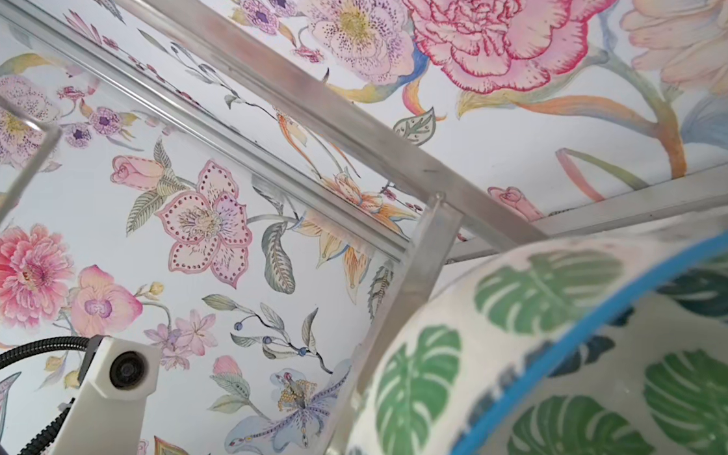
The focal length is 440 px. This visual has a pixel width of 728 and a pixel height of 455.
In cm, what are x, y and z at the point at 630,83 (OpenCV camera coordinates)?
(16.1, -8.1, 27.6)

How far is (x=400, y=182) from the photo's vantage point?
163mm

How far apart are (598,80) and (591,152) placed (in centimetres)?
6.6

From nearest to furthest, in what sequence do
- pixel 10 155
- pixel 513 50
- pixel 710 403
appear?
1. pixel 710 403
2. pixel 513 50
3. pixel 10 155

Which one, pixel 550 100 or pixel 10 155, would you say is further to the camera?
pixel 10 155

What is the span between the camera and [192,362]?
2.041ft

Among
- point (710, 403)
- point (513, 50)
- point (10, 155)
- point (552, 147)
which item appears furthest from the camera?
point (10, 155)

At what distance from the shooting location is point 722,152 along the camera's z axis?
0.911ft

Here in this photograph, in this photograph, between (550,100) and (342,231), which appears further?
(342,231)

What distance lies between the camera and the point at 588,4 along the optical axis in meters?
0.25

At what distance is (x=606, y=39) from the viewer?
10.26 inches

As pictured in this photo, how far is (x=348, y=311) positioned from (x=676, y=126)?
50.5 cm

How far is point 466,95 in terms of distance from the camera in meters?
0.36

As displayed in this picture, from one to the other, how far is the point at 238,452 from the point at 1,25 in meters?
0.67

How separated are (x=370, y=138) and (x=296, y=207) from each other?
549 mm

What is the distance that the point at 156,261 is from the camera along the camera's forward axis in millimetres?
630

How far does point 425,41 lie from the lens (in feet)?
1.09

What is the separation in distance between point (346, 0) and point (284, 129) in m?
0.26

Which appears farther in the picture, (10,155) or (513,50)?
(10,155)

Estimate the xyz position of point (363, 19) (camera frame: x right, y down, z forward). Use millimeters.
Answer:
(-2, -150, 348)

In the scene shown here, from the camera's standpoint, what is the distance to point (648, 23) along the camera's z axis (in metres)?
0.24

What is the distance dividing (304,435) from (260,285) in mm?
227

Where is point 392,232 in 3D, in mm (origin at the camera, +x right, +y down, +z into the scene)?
(44, 9, 700)
